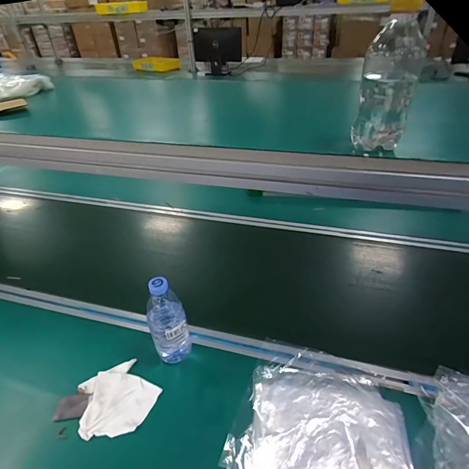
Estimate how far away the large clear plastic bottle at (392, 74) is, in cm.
36.0
